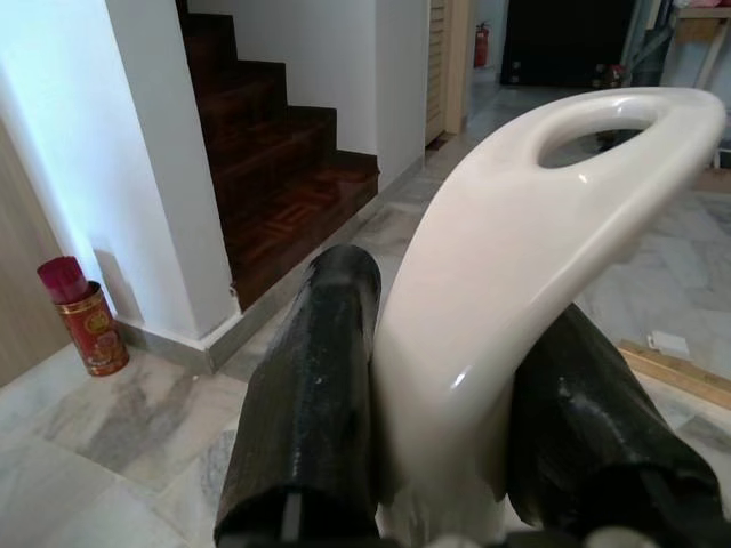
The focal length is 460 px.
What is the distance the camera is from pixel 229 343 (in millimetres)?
1143

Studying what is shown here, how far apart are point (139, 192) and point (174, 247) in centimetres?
12.4

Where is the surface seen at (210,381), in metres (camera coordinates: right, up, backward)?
(-0.361, -0.270, -1.094)

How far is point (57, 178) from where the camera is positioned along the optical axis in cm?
101.1

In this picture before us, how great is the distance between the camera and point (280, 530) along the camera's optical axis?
6.8cm

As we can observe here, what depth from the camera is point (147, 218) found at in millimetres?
934

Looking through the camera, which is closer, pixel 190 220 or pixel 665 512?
pixel 665 512

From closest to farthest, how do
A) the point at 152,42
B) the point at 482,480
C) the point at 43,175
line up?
the point at 482,480 < the point at 152,42 < the point at 43,175

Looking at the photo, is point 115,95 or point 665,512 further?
point 115,95

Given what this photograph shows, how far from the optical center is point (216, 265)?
1.057 metres

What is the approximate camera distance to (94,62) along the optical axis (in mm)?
806

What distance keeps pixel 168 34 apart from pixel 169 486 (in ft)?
2.754

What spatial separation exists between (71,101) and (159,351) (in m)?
0.599

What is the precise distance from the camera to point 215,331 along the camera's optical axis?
1.110m

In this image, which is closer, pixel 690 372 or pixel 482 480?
pixel 482 480

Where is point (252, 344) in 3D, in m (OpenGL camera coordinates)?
(-0.286, -0.198, -1.203)

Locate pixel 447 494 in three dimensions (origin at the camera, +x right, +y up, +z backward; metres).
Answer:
(0.012, -0.031, -0.062)

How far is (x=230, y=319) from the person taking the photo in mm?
1145

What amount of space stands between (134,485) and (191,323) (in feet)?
1.116

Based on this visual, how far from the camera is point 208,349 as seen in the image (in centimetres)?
107.8

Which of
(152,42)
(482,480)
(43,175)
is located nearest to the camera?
(482,480)

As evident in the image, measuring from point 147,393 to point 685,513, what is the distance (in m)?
1.170

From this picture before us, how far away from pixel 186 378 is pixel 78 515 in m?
0.341
